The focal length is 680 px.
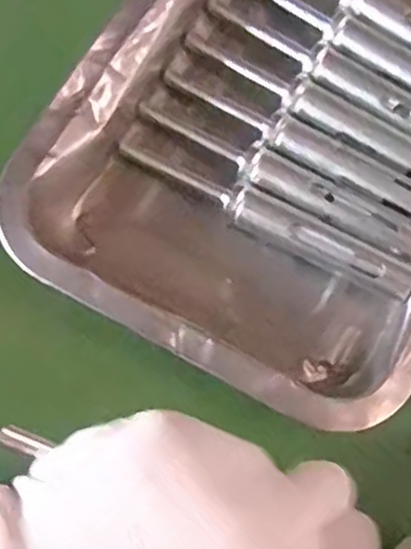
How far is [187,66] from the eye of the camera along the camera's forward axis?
1.137ft

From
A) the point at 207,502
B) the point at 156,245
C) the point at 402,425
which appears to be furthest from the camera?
the point at 156,245

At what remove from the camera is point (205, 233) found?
313 millimetres

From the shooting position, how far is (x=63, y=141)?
0.302 metres

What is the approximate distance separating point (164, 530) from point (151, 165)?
0.176m

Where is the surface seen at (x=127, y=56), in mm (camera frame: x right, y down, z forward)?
(-34, -94, 319)

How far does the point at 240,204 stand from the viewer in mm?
301

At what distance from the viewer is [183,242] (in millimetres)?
313

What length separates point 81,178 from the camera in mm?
315

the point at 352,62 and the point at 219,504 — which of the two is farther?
the point at 352,62

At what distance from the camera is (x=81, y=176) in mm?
314

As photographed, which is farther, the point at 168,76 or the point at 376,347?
the point at 168,76

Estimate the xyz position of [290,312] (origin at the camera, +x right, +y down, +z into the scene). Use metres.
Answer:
(0.038, 0.018, 0.301)

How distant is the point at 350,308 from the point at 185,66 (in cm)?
14.3

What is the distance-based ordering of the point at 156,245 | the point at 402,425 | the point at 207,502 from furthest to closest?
the point at 156,245, the point at 402,425, the point at 207,502

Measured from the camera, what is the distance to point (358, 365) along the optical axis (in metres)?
0.289

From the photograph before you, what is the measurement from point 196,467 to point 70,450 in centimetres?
3.9

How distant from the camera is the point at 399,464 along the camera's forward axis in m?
0.278

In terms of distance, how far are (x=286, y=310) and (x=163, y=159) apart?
8.9 centimetres

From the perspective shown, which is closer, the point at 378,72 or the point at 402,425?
the point at 402,425

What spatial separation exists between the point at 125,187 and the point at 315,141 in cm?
8.9

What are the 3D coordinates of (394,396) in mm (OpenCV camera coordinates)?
(74, 48, 260)

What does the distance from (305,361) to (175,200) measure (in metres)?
0.094
